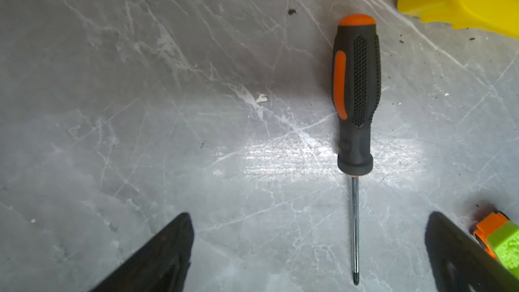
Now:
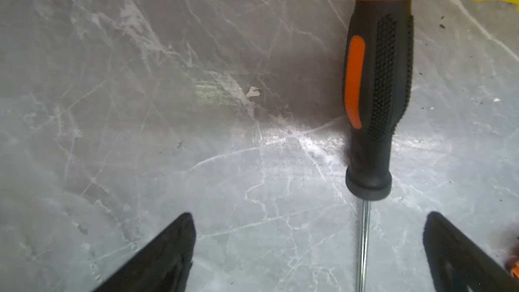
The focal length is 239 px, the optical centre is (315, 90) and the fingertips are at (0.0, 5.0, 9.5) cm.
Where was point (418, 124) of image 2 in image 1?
[390, 116]
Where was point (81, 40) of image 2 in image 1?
[124, 64]
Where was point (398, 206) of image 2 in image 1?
[381, 185]
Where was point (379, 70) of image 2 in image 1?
[357, 74]
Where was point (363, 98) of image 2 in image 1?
[346, 95]
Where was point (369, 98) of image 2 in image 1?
[351, 95]
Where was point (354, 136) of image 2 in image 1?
[342, 127]
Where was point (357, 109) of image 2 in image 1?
[343, 104]
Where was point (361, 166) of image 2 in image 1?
[348, 149]
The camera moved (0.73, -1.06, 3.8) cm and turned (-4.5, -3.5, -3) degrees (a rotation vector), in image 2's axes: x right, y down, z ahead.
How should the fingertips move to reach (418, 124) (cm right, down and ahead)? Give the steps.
In image 1: (390, 116)
Lens distortion: small
With the camera's turn undone = (390, 116) rotated by (4.5, 3.5, 3) degrees = (405, 102)
Disparity in y = 102 - 124 = -22 px
Pixels from centre = 102 - 90 = 12 px
Depth = (focal length * move down - pixels from centre * move ahead) / disparity = (239 * (-1.06) - 12 * 3.8) / (-22) = (-253.34 - 45.6) / (-22) = -298.94 / (-22) = 13.6 cm
Right of the camera = (x - centre x) * depth / focal length = (418 - 315) * 13.6 / 239 = 5.9 cm
Down from the camera = (y - centre y) * depth / focal length = (124 - 90) * 13.6 / 239 = 1.9 cm
Offset = (right, down, depth) - fingertips = (5.9, 1.9, 13.6) - (0.0, 5.0, 9.5) = (5.9, -3.1, 4.1) cm
If I closed now, would that point be between the fingertips? no
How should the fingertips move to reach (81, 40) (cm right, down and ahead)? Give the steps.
In image 1: (124, 64)
Lens distortion: small
With the camera's turn undone = (124, 64) rotated by (4.5, 3.5, 3) degrees = (147, 37)
Disparity in x = 147 - 81 = 66 px
Pixels from centre = 147 - 315 = -168 px
Depth = (focal length * move right - pixels from centre * move ahead) / disparity = (239 * 0.73 - (-168) * 3.8) / 66 = (174.47 - (-638.4)) / 66 = 812.87 / 66 = 12.3 cm
Right of the camera ~ -12.0 cm
Down from the camera ~ -2.4 cm
Offset = (right, down, depth) - fingertips = (-12.0, -2.4, 12.3) - (0.0, 5.0, 9.5) = (-12.0, -7.4, 2.8) cm
If I closed now, would that point be between the fingertips? no
